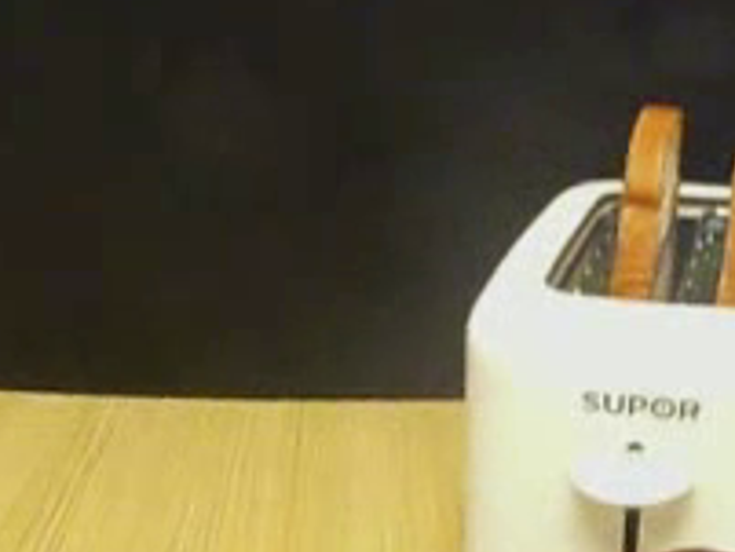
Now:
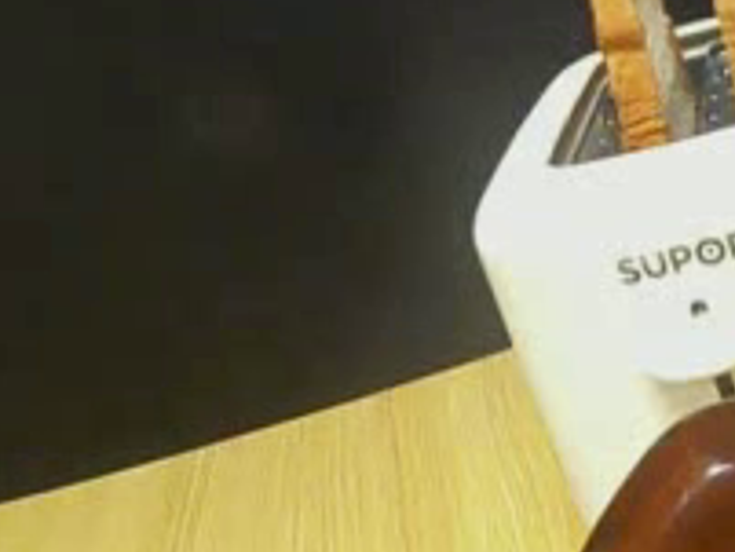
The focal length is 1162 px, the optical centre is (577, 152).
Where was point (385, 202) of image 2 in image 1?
[364, 247]
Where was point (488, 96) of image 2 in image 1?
[495, 191]
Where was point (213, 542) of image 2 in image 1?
[89, 494]
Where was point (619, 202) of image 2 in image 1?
[598, 338]
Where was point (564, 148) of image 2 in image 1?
[560, 268]
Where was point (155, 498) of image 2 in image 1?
[46, 437]
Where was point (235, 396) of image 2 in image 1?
[153, 370]
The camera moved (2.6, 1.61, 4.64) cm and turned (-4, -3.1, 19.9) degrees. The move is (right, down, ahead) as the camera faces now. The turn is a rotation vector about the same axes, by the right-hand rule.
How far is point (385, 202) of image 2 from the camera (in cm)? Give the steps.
Same point in image 1: (364, 247)
Lens distortion: too large to triangulate
Depth by eye ~ 49.9 cm
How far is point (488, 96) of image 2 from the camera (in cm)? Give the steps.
Same point in image 1: (495, 191)
Lens distortion: too large to triangulate
Depth by eye ~ 49.0 cm
